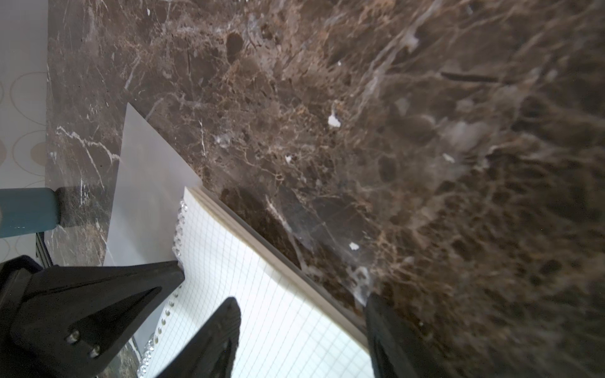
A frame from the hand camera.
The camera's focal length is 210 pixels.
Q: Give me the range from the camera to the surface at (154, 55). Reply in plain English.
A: Roughly 0.19 m.
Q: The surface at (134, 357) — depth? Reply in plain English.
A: Roughly 0.25 m from the viewpoint.
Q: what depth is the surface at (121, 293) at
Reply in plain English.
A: The depth is 0.14 m.
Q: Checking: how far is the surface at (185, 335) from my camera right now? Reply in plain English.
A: It's about 0.18 m away.
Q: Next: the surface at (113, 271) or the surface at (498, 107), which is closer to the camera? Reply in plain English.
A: The surface at (498, 107) is closer to the camera.
